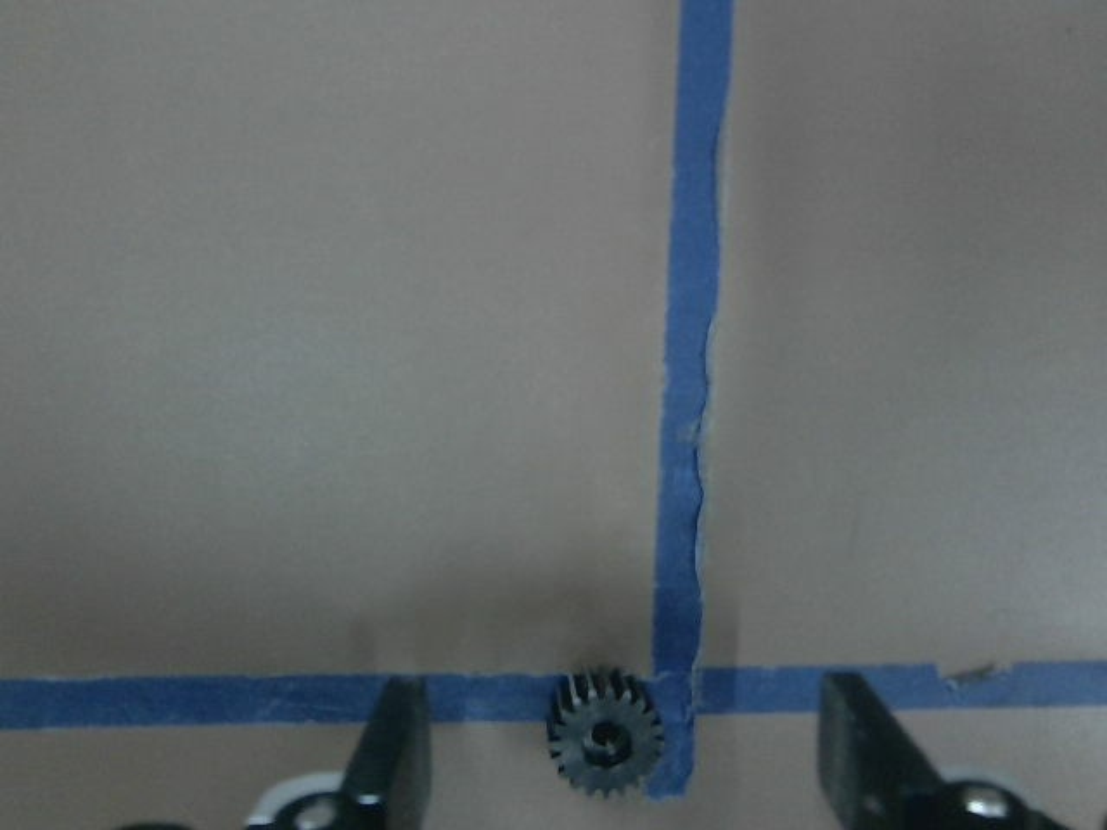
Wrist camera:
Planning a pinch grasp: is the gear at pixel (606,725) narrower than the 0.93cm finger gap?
no

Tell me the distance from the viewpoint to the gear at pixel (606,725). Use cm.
15.4cm or so.

